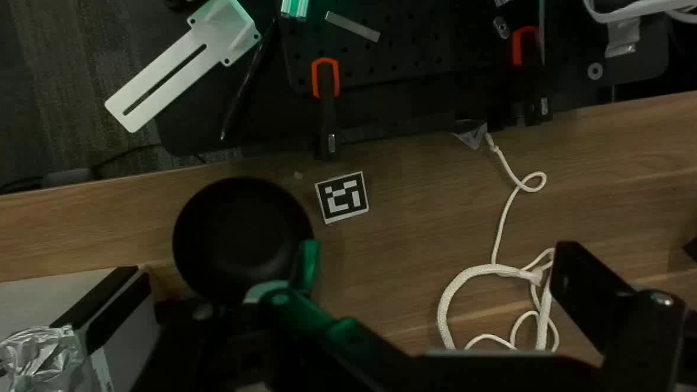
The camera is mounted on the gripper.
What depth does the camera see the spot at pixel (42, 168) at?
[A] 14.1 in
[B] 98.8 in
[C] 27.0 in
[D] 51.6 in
D
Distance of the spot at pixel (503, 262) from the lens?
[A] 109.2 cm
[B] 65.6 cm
B
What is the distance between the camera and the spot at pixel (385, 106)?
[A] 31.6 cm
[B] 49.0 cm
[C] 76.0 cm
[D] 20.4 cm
B
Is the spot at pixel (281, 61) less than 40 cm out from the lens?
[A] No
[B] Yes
A
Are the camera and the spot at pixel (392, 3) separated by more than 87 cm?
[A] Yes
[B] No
B
